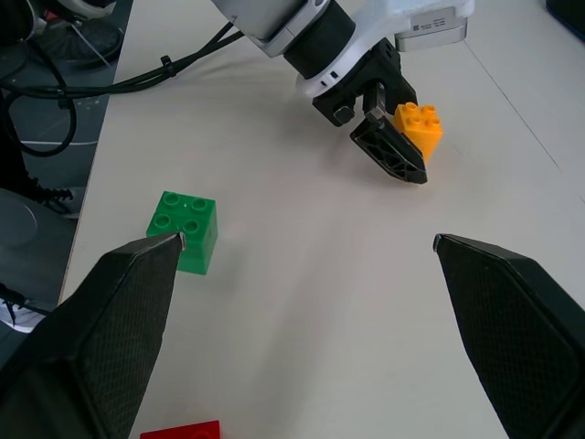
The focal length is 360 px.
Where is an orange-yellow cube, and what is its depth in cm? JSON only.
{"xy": [419, 123], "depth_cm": 25.8}
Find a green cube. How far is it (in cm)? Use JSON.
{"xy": [186, 214], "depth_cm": 20.1}
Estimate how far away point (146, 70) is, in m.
0.339
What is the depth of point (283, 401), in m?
0.183
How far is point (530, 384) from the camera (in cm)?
6.3
